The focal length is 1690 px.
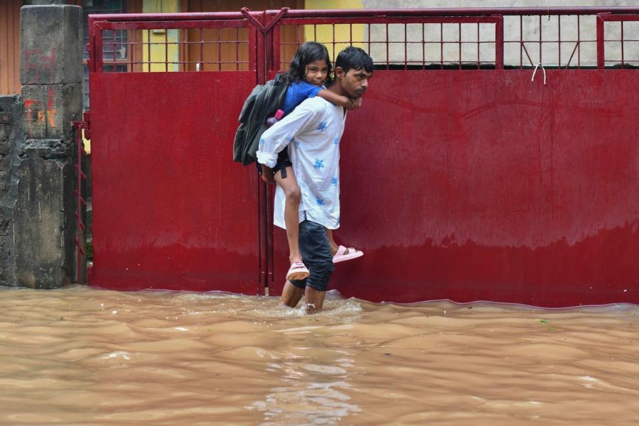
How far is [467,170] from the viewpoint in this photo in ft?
39.5

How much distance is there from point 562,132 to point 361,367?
162 inches

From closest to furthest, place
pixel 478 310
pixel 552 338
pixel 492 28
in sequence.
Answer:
1. pixel 552 338
2. pixel 478 310
3. pixel 492 28

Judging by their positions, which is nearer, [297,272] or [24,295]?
[297,272]

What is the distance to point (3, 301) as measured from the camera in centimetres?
1209

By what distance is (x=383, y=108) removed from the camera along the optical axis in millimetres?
12125

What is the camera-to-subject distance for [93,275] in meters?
13.1

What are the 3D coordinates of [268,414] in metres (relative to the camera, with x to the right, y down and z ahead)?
(-0.20, 0.79, 6.67)

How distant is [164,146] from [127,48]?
36.1 feet

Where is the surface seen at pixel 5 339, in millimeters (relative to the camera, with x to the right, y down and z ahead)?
(-1741, 703, 9398)

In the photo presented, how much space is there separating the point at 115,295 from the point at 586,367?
4980 mm

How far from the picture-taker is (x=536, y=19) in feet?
74.2

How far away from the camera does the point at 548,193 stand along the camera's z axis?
39.1 feet

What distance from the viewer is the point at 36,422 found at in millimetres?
6414

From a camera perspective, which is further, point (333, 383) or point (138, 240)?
point (138, 240)

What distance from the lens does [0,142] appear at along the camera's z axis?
13.2 metres

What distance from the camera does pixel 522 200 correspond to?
39.3ft

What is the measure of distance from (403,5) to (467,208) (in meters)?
11.5

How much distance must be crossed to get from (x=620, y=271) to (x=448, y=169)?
4.61 ft

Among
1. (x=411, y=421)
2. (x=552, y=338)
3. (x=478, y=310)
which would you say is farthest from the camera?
(x=478, y=310)

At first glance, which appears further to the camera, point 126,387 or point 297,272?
point 297,272

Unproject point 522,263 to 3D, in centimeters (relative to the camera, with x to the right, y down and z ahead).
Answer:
(143, 36, 1198)

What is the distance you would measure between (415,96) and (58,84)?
2816 millimetres
